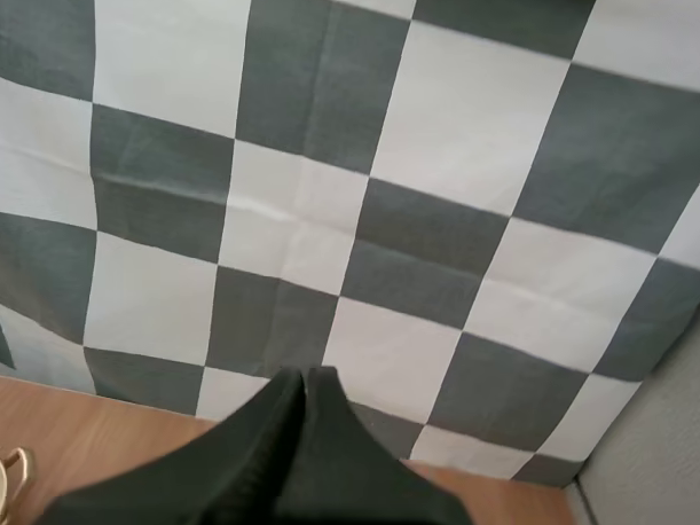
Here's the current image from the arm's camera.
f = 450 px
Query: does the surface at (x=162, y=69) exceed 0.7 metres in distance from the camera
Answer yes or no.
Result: no
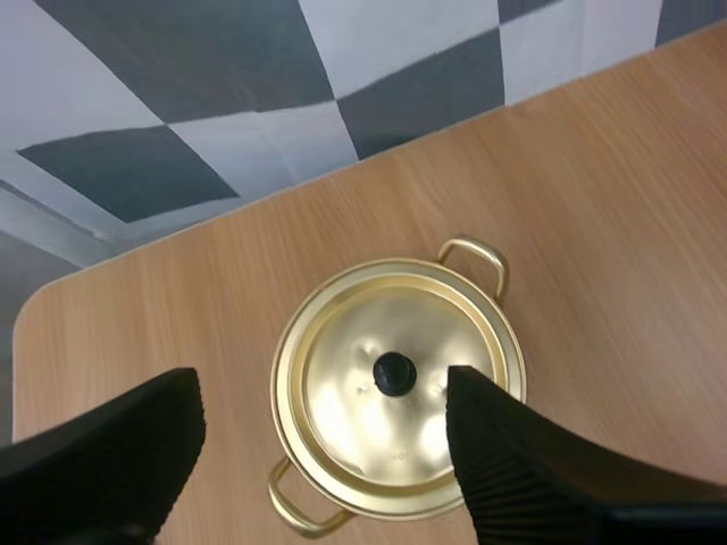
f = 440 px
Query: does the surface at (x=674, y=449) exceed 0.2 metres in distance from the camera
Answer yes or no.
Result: yes
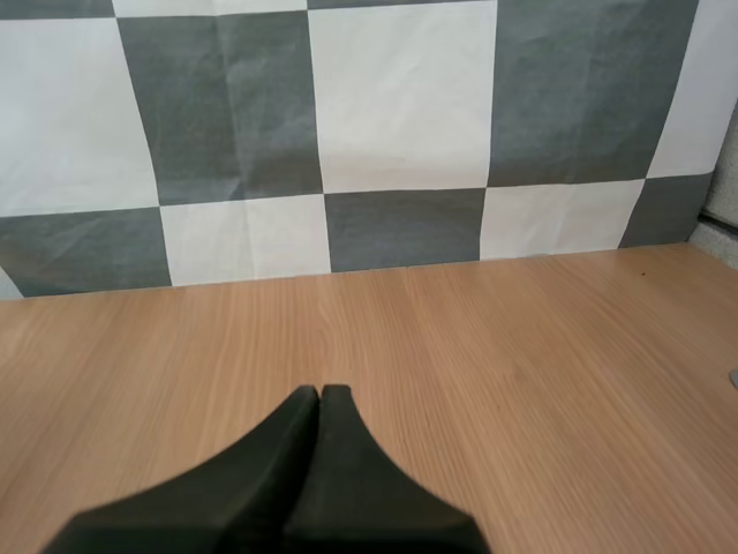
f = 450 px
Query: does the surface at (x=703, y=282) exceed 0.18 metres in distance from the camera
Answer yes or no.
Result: yes
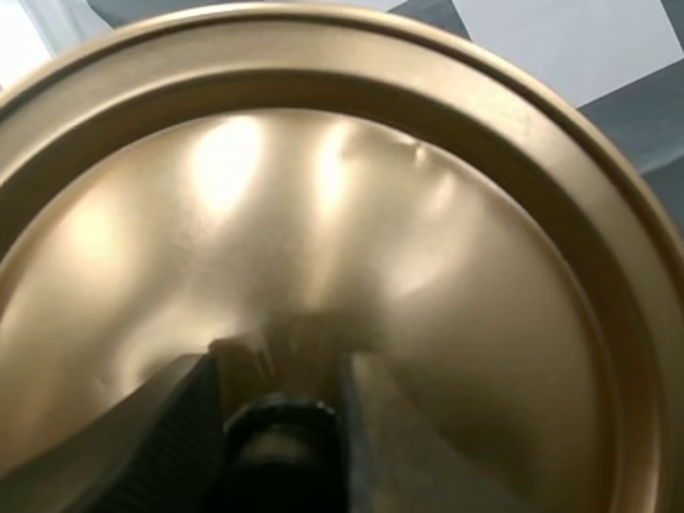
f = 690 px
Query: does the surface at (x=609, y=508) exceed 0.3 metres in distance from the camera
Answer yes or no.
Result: no
